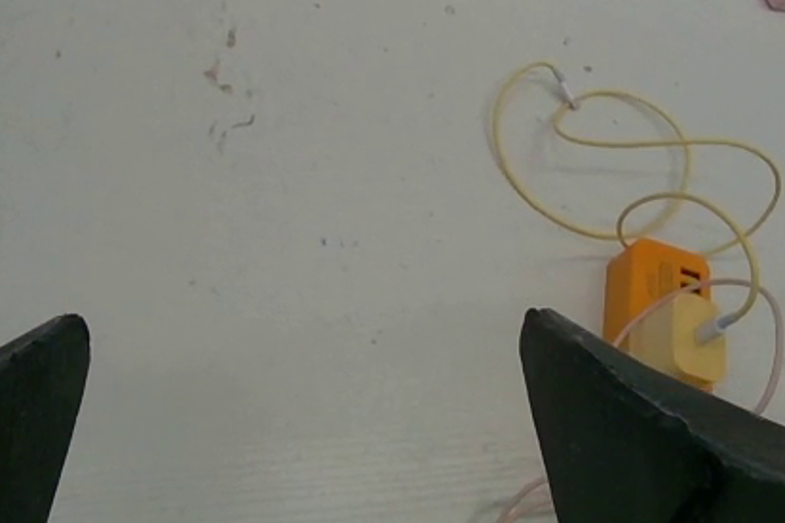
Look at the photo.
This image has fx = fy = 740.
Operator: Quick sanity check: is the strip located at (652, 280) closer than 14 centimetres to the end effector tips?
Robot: no
